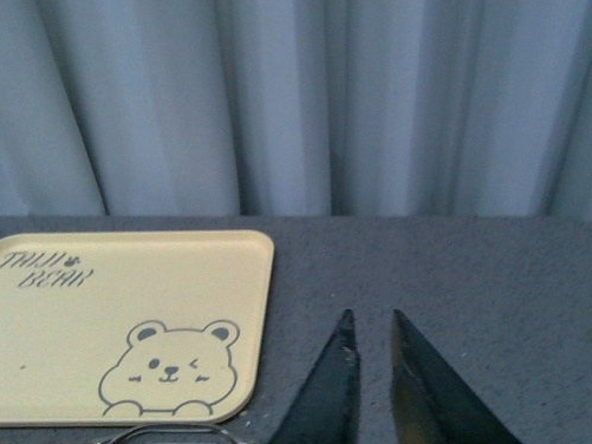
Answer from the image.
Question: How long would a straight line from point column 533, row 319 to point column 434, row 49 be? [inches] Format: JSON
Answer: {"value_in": 10.8}

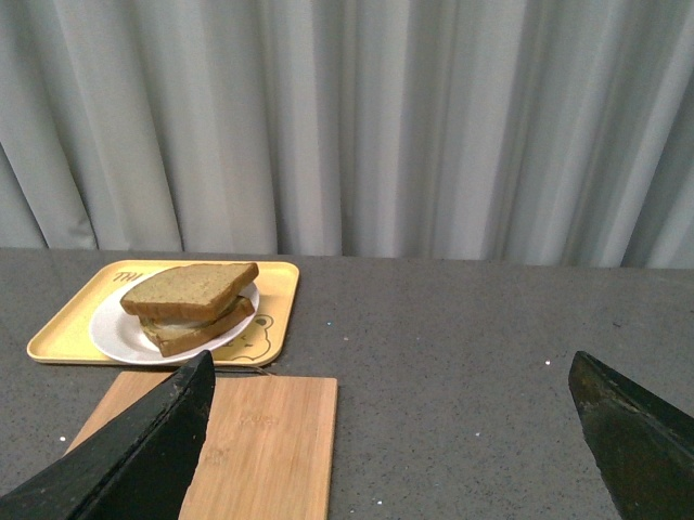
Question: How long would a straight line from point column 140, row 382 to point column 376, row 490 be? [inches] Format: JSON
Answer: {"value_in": 10.7}

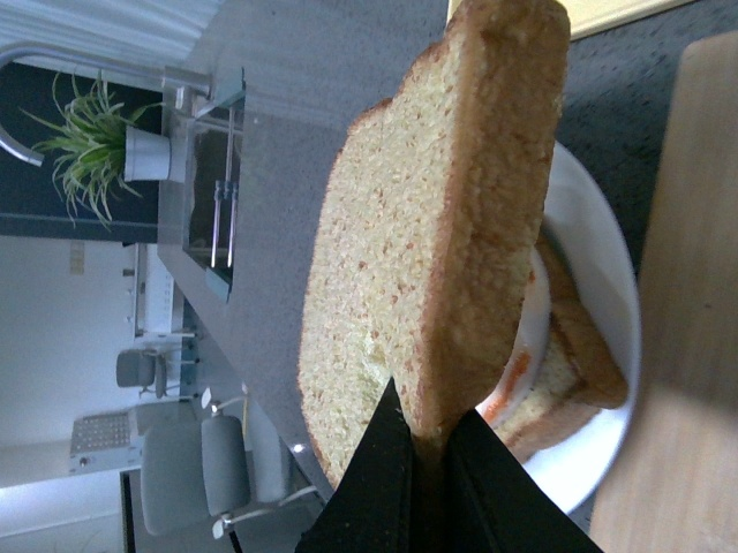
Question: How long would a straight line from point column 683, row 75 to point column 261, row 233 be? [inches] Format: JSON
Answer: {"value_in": 21.9}

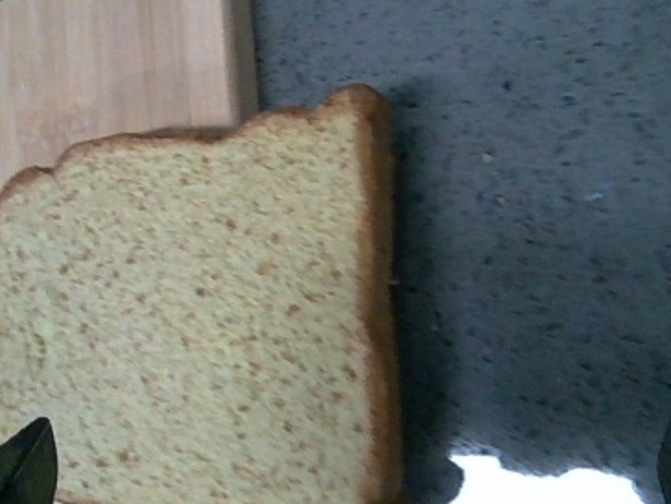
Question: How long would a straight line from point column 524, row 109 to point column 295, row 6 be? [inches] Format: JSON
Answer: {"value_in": 3.1}

